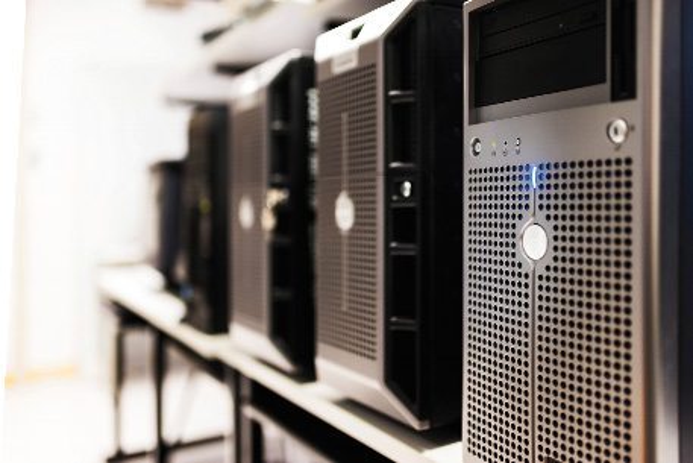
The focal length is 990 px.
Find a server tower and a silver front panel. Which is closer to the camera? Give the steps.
Server tower: pixel (273, 214), depth ≈ 137.1 cm
Silver front panel: pixel (363, 188), depth ≈ 115.0 cm
Depths: 115.0 < 137.1
Closer to the camera: silver front panel
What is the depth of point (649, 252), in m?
0.848
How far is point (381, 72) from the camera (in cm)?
110.9
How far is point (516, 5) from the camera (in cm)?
96.7
